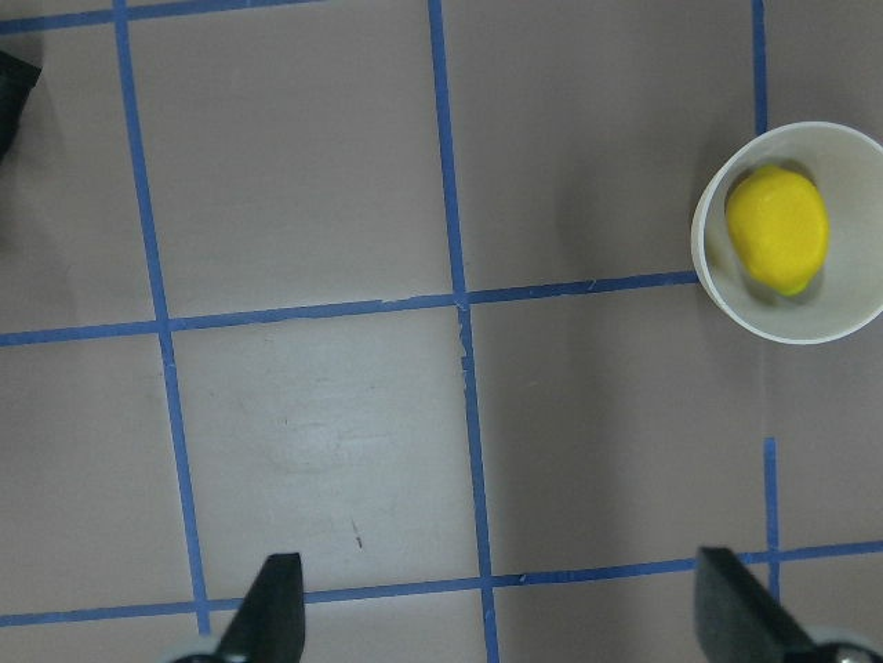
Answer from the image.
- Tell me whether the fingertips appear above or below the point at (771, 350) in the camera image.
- Below.
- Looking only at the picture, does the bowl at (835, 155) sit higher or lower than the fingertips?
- Higher.
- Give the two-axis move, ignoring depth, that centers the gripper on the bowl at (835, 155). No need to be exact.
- Right: 0.26 meters / up: 0.15 meters.
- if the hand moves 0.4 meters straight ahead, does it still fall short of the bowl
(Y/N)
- N.
